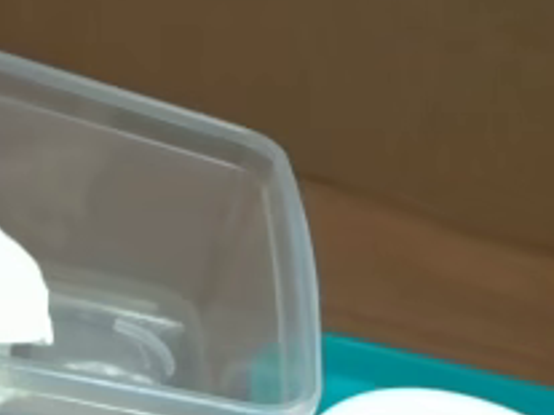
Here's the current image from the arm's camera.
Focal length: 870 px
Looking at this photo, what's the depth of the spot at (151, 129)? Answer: About 14.3 in from the camera.
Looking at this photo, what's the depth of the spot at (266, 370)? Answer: About 10.4 in from the camera.
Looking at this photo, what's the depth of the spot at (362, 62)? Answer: About 23.1 in from the camera.
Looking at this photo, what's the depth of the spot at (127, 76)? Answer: About 23.2 in from the camera.
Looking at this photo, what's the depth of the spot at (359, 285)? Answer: About 20.5 in from the camera.
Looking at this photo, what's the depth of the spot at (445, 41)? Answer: About 22.9 in from the camera.
